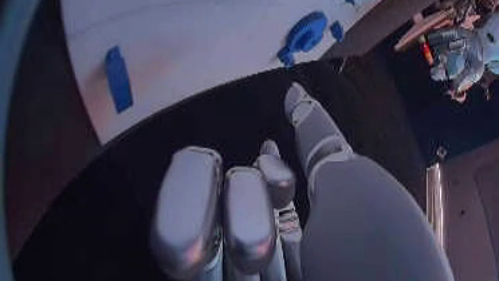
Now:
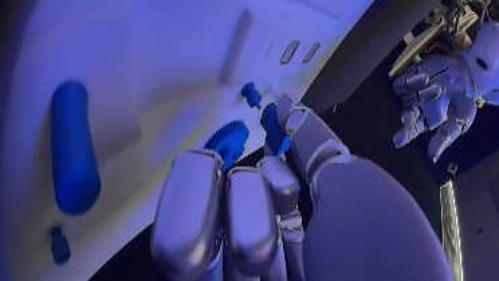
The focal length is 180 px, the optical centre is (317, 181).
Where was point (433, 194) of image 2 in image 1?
[421, 172]
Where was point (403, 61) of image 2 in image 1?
[409, 38]
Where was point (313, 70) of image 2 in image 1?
[370, 4]
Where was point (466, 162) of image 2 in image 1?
[455, 149]
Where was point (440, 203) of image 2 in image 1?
[426, 183]
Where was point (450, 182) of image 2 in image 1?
[437, 165]
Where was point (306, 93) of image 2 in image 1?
[355, 23]
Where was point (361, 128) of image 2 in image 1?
[363, 92]
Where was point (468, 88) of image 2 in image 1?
[479, 51]
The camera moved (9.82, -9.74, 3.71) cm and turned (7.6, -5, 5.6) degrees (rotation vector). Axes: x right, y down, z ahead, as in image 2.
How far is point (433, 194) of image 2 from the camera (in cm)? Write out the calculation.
Match in image 1: (421, 172)
Lens distortion: too large to triangulate
Estimated depth ≈ 210.0 cm
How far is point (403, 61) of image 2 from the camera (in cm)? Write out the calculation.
Match in image 1: (409, 38)
Lens distortion: too large to triangulate
Estimated depth ≈ 124.5 cm
